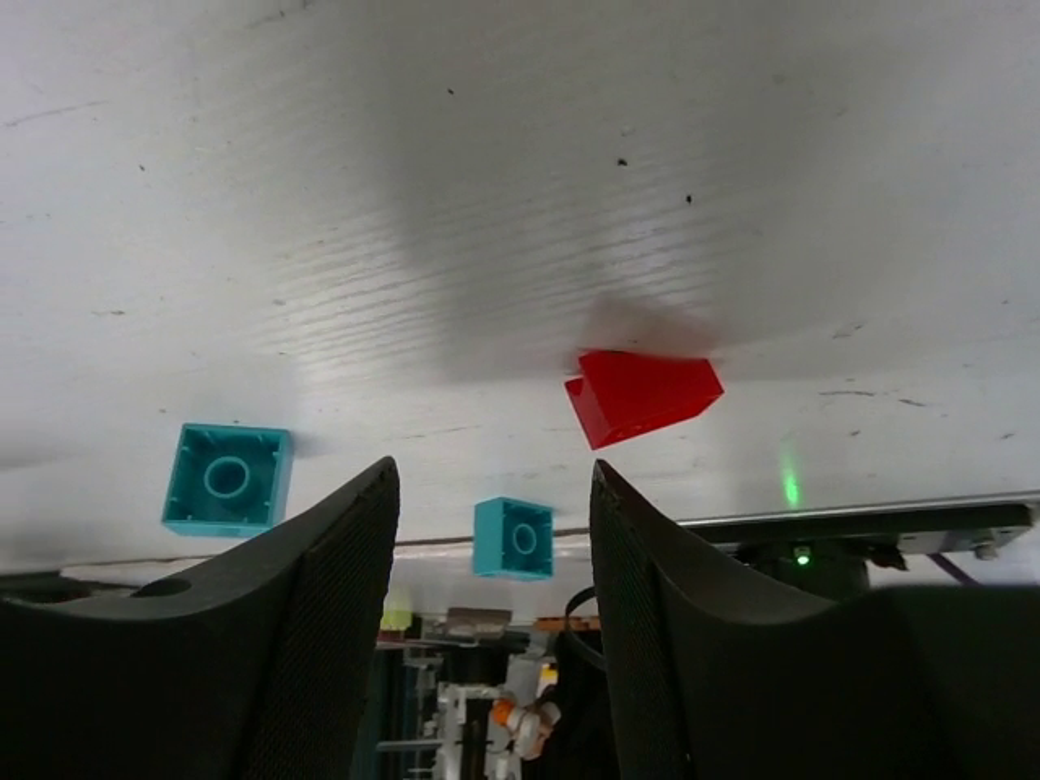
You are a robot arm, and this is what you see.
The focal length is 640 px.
Q1. I'm about to grab the red lego at (626, 394). How wide is it?
A1. 2.0 cm

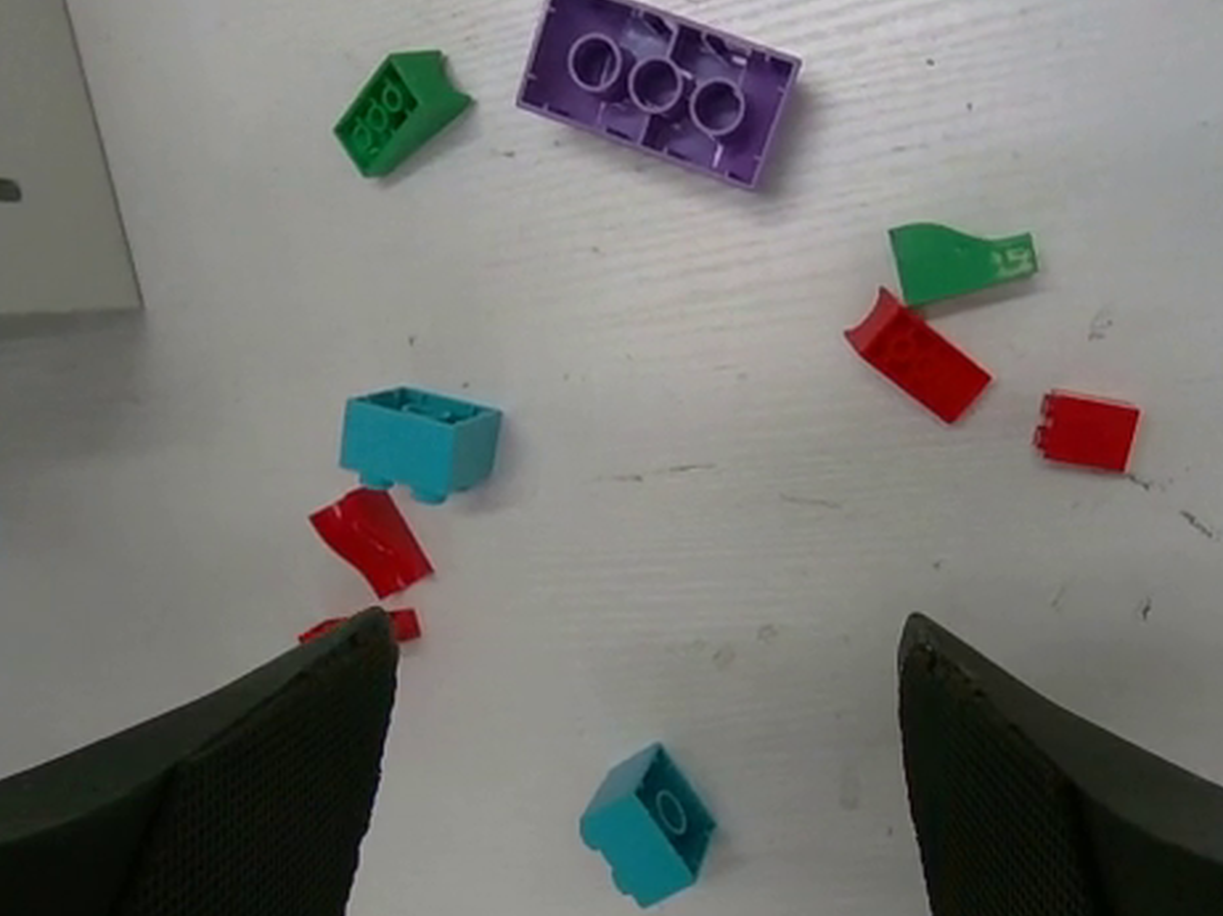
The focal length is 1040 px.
Q2. I'm about to grab the purple lego at (652, 80). How wide is it?
A2. 3.0 cm

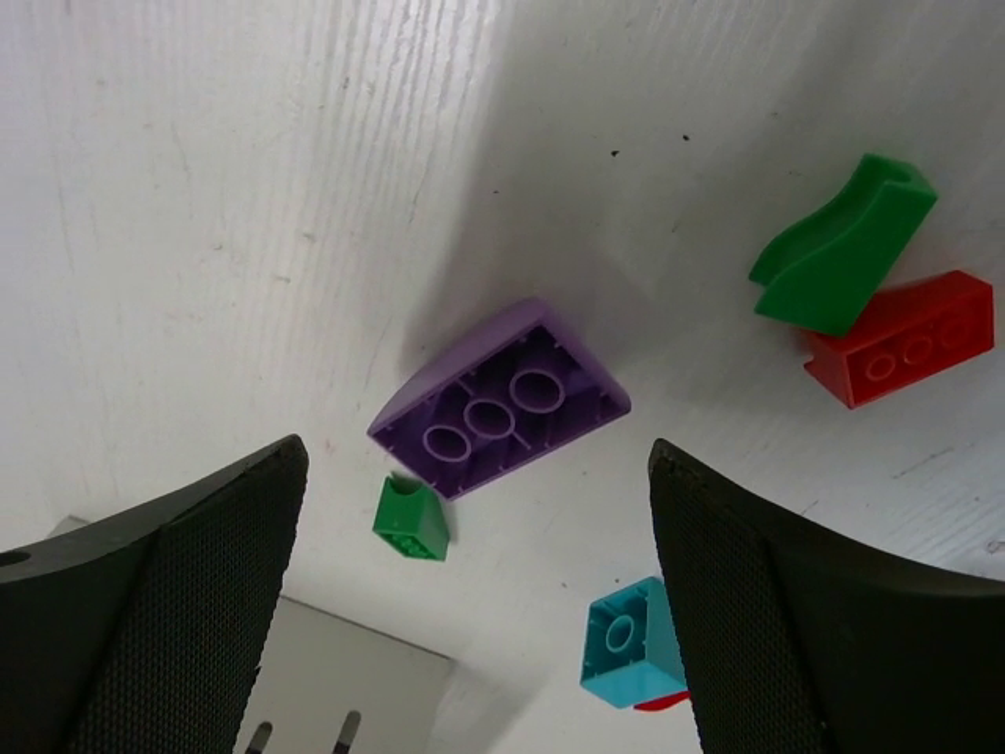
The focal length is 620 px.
Q3. I'm about to grab the green lego at (822, 270). How wide is it?
A3. 2.0 cm

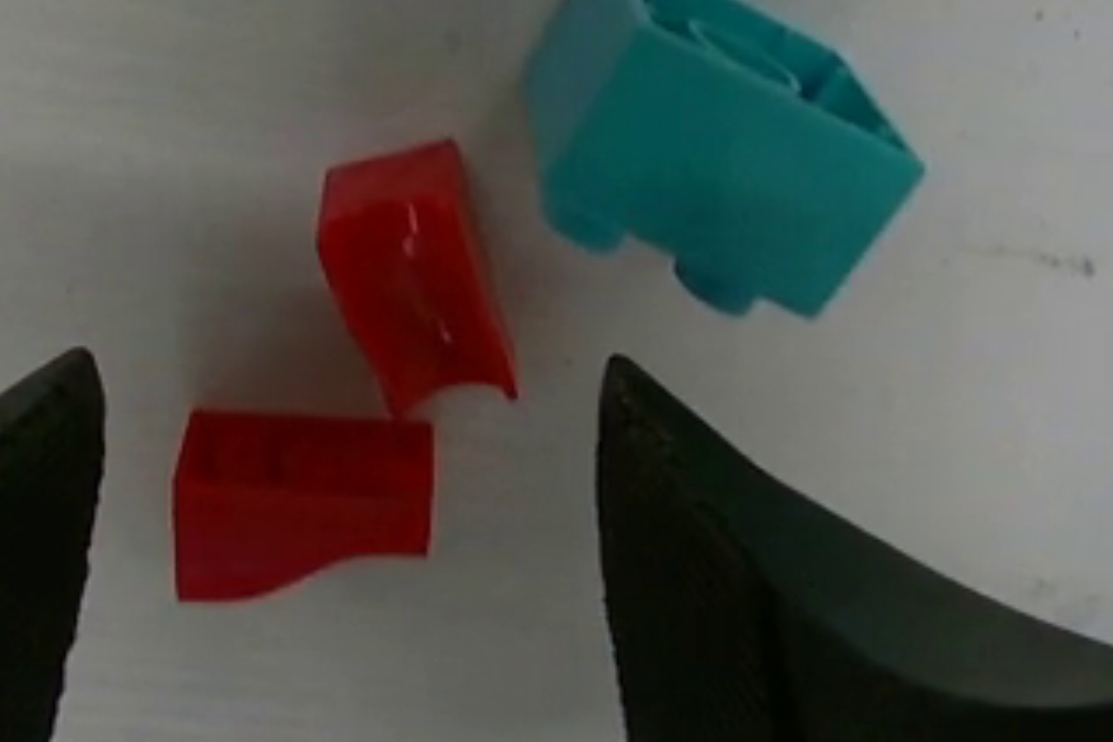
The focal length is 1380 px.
Q4. I'm about to grab the glossy plastic red brick at (281, 498). How wide is it?
A4. 2.0 cm

